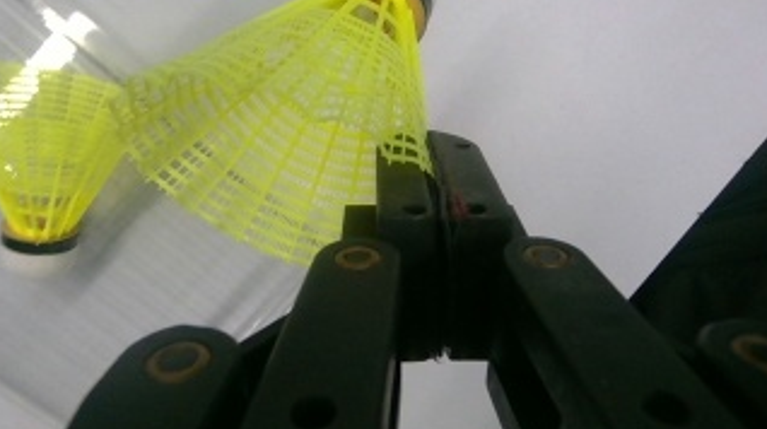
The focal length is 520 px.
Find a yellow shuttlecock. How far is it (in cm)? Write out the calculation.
Pixel: (32, 114)
Endpoints: (24, 66), (32, 254)
Span in the image = sqrt((32 - 24)^2 + (254 - 66)^2) = 188 px
True span ≈ 7.4 cm
Depth = focal length * true span / span in the image = 520 * 7.4 / 188 = 20.5 cm
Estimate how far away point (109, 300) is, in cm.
23.3
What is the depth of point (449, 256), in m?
0.088
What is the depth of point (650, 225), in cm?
27.4
